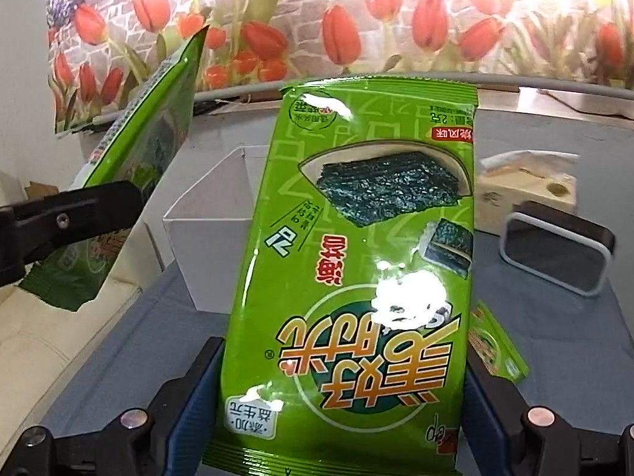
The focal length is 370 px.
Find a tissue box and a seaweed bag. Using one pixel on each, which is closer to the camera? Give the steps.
Tissue box: at (500, 190), depth: about 43.3 cm
Seaweed bag: at (342, 373), depth: about 9.8 cm
Depths: 9.8 < 43.3
Closer: seaweed bag
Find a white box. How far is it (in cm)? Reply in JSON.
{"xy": [208, 225], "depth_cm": 32.9}
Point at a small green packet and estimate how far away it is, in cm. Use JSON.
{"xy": [147, 134], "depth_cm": 14.3}
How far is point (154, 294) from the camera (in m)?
0.434
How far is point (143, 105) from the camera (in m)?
0.140
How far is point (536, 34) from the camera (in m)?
0.467
